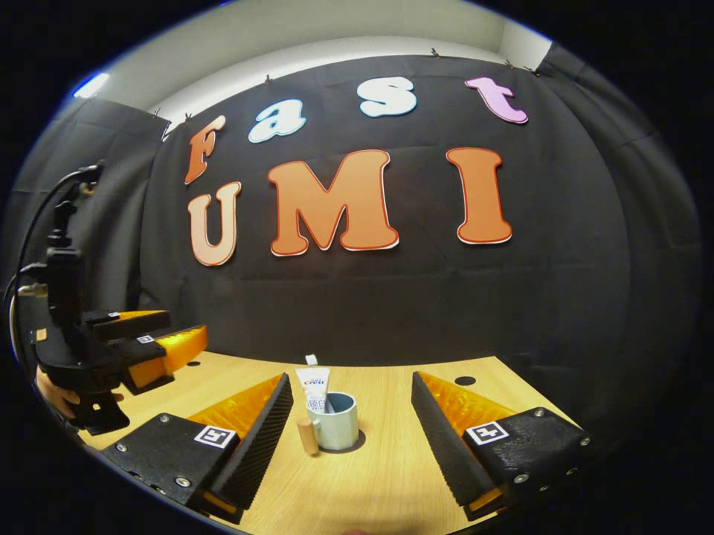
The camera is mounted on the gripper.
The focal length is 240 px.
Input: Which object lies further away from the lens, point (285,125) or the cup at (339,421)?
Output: point (285,125)
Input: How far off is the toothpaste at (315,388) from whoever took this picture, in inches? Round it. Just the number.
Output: 12
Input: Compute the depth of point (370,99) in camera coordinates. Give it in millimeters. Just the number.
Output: 586
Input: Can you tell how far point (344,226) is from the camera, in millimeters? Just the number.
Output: 629
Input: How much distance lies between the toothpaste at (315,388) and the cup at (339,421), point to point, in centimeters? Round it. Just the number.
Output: 7
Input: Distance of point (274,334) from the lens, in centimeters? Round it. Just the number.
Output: 70
